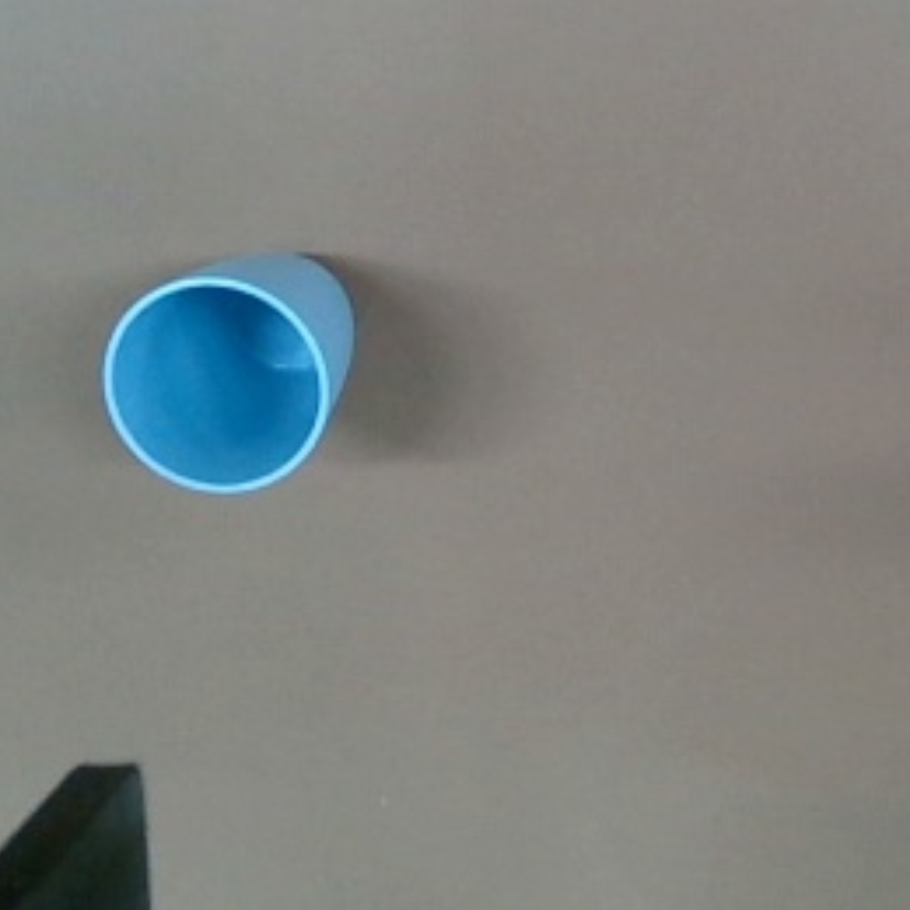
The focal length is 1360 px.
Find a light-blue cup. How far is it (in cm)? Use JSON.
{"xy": [229, 362], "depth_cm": 55.3}
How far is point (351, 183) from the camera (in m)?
0.562
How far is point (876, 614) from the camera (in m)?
0.610
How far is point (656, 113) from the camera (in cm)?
55.5
